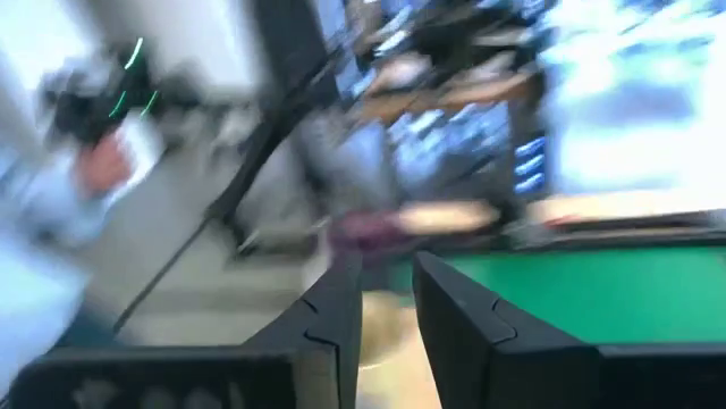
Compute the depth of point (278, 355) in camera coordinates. Point (278, 355) sits about 34 mm away.
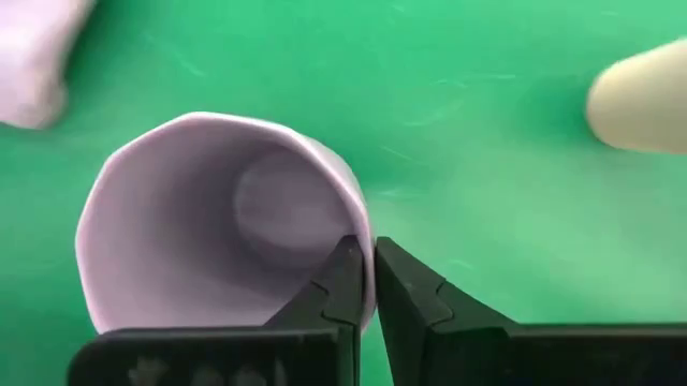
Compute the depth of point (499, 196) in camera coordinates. Point (499, 196) sits about 261 mm away.
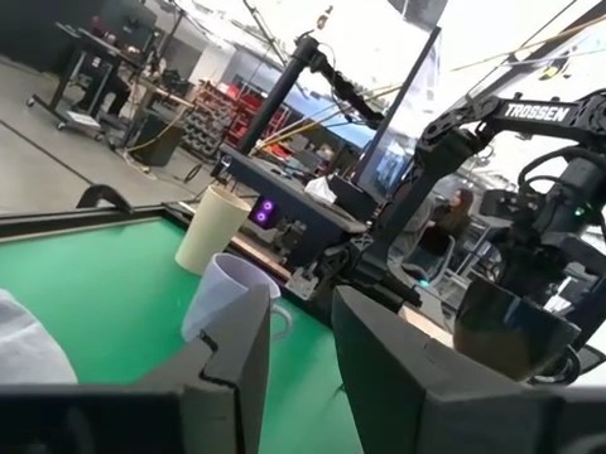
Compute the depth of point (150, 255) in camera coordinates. Point (150, 255) sits about 612 mm away.
